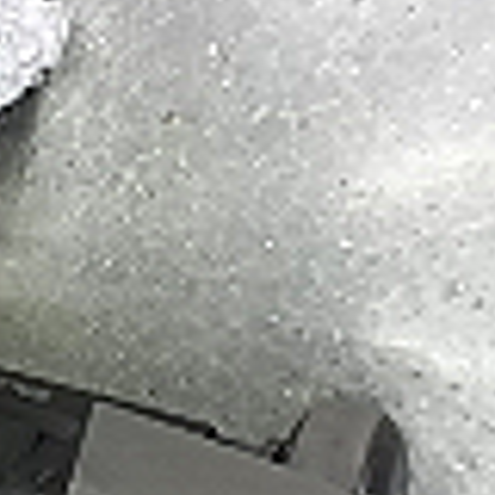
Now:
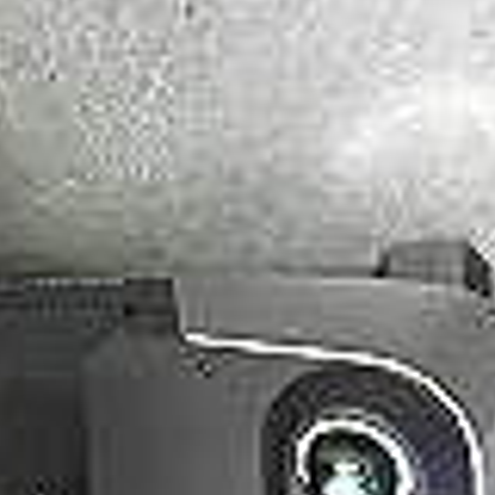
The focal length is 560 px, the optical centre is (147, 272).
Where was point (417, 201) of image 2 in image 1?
[354, 352]
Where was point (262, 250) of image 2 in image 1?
[207, 363]
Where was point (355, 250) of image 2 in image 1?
[292, 385]
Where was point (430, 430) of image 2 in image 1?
out of view
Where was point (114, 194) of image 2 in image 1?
[78, 276]
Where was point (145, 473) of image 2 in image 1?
out of view
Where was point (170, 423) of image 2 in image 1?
out of view
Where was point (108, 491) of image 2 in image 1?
out of view
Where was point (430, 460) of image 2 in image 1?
out of view
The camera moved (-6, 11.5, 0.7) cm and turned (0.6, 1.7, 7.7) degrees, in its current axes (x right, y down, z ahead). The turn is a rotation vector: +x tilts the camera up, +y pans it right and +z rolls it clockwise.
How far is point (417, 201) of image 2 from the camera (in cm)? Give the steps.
Match in image 1: (354, 352)
Lens distortion: small
Without the rotation = (354, 352) rotated by (-0.6, -1.7, -7.7) degrees = (345, 330)
Parallax in y = 330 - 201 = 129 px
Pixels from centre = 330 - 272 = 58 px
Depth = (focal length * move down - pixels from centre * move ahead) / parallax = (560 * 11.5 - 58 * 0.7) / 129 = (6440 - 40.6) / 129 = 6399.4 / 129 = 49.6 cm
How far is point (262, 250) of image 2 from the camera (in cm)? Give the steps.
Match in image 1: (207, 363)
Lens distortion: small
Without the rotation = (207, 363) rotated by (-0.6, -1.7, -7.7) degrees = (202, 361)
Parallax in y = 361 - 250 = 111 px
Pixels from centre = 361 - 272 = 89 px
Depth = (focal length * move down - pixels from centre * move ahead) / parallax = (560 * 11.5 - 89 * 0.7) / 111 = (6440 - 62.3) / 111 = 6377.7 / 111 = 57.5 cm
